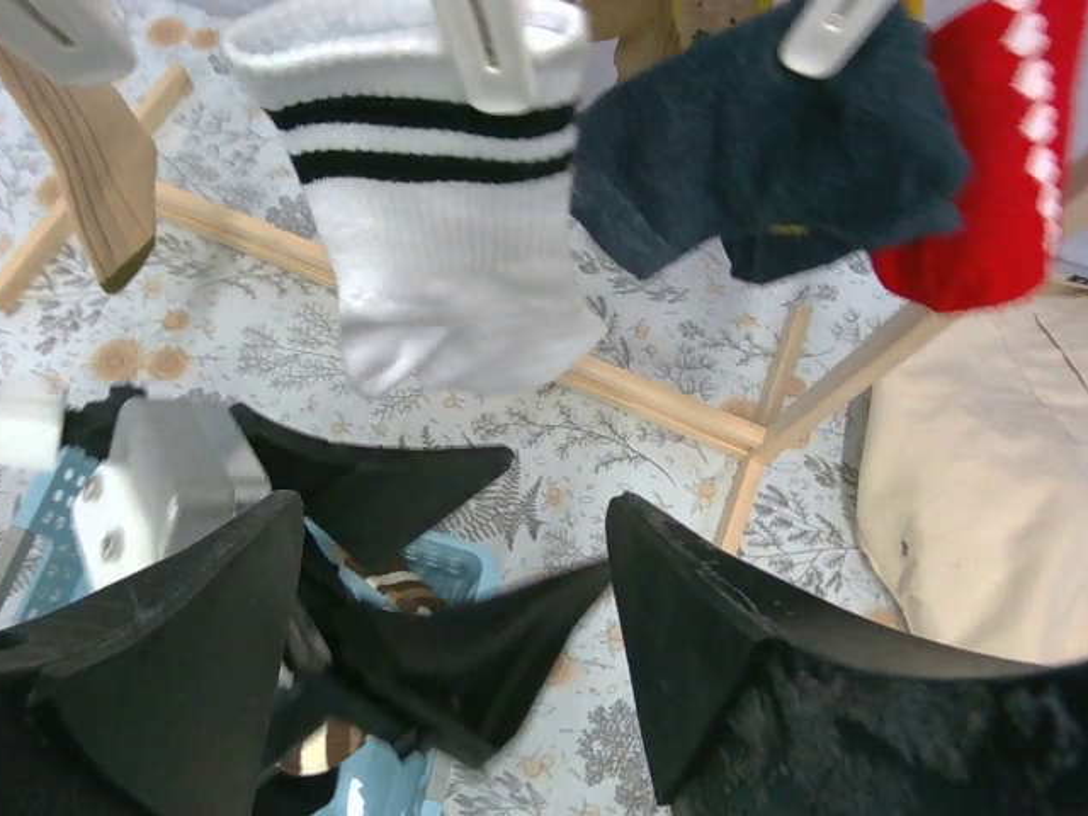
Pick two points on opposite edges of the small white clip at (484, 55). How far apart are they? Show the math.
Actual size: about 1.4 cm
Endpoints: (455, 61), (525, 47)
Size in the image = sqrt((525 - 455)^2 + (61 - 47)^2) = 71 px
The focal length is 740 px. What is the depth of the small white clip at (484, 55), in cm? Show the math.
Distance = focal length * actual size / size in the image = 740 * 1.4 / 71 = 14.6 cm
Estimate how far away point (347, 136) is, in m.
0.171
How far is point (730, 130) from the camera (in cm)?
20.4
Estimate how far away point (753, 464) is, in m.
0.540
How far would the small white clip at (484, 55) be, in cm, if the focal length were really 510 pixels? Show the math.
Distance = focal length * actual size / size in the image = 510 * 1.4 / 71 = 10.1 cm
